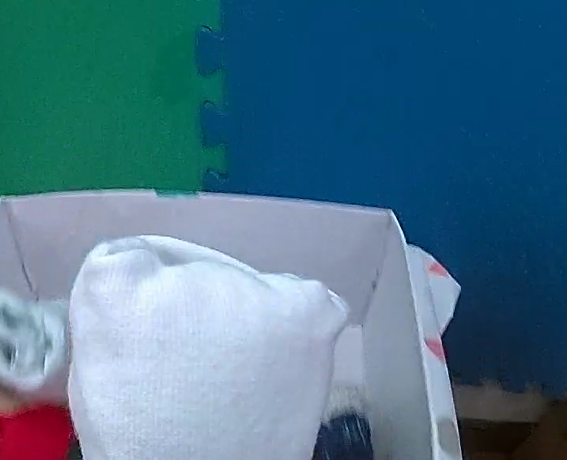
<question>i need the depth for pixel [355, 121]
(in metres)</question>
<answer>I'd say 0.433 m.</answer>
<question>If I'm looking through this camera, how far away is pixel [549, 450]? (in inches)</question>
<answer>That's 25.2 in.</answer>
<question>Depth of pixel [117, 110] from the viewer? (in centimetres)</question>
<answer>It's 44.3 cm away.</answer>
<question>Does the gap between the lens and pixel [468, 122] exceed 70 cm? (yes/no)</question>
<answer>No</answer>
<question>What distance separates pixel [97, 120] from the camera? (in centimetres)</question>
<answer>It's 44.9 cm away.</answer>
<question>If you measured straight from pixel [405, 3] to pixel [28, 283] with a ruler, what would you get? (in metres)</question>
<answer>Straight line: 0.394 m.</answer>
